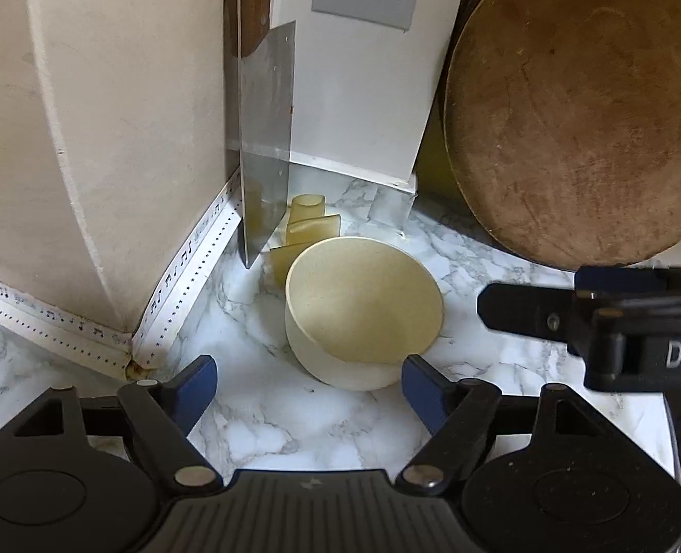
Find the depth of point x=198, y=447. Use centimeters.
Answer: The depth is 22.2 cm.
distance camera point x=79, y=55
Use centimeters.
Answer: Its depth is about 9.2 cm.
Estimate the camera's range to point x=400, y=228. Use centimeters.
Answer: Roughly 39.1 cm from the viewpoint.
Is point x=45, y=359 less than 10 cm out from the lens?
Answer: No
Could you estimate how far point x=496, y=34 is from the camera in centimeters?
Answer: Roughly 23.5 cm from the viewpoint.
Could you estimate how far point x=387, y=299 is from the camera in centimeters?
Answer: Close to 31.0 cm.
